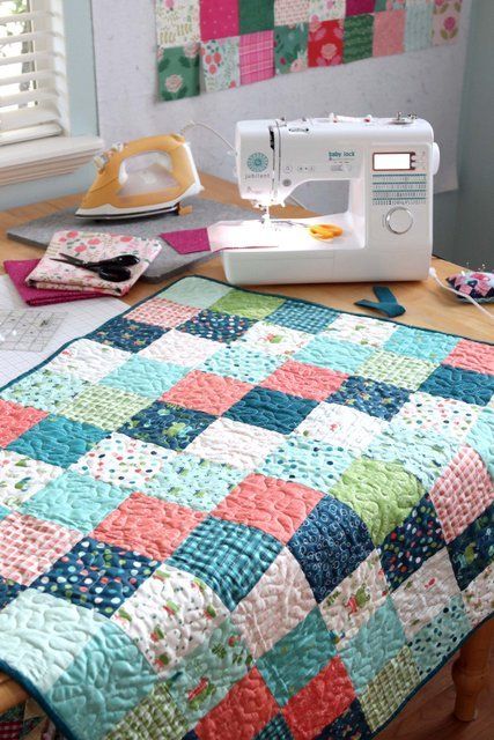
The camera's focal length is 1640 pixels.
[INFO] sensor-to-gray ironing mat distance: 3.22 meters.
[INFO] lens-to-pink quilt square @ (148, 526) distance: 2.24 meters.
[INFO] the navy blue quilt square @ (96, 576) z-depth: 2.15 meters.
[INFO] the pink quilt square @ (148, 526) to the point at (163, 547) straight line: 0.05 meters.
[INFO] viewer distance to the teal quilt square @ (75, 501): 2.29 meters.
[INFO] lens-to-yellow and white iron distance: 3.28 meters.
